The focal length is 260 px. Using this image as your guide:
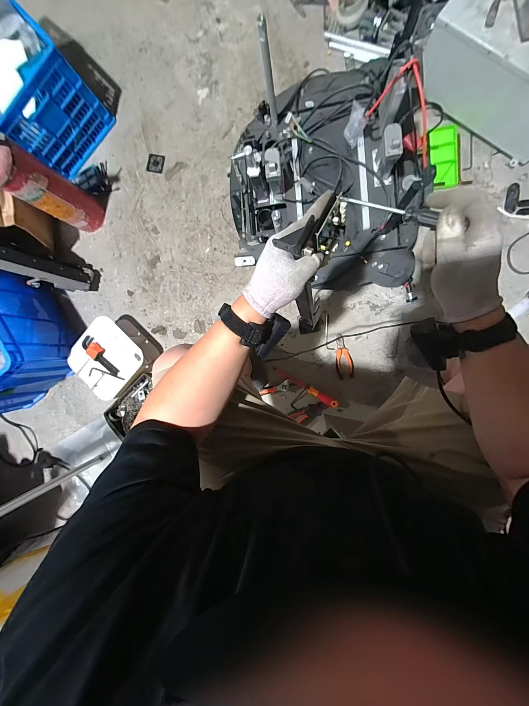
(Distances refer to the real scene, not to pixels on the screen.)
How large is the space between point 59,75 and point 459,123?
125.1 cm

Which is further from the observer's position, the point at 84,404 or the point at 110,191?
the point at 84,404

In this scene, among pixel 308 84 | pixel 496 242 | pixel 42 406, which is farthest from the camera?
pixel 42 406

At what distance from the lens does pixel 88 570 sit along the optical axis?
18.5 centimetres

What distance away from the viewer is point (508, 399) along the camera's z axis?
316 mm

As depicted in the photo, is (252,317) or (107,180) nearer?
(252,317)

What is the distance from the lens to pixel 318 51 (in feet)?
2.916

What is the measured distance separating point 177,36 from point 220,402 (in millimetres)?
1386

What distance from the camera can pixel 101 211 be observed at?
1.022 meters

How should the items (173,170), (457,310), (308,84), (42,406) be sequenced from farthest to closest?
1. (42,406)
2. (173,170)
3. (308,84)
4. (457,310)

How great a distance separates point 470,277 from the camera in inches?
11.39

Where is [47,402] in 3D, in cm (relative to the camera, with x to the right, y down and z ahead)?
(-90.3, 20.6, 109.3)

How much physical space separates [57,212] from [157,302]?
423 mm

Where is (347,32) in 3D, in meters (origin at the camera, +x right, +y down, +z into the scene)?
(0.268, -1.035, 0.848)

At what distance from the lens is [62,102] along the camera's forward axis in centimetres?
86.6

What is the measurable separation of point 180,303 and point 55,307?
1.741 ft

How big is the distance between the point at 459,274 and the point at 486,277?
0.028 meters

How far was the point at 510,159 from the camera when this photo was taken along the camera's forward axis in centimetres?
78.9

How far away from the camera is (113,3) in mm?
1013

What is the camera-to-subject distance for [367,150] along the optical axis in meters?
0.722

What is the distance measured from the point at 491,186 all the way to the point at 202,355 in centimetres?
105.2

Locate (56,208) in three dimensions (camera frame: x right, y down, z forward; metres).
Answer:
(-0.698, -0.484, 0.880)

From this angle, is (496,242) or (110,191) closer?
(496,242)
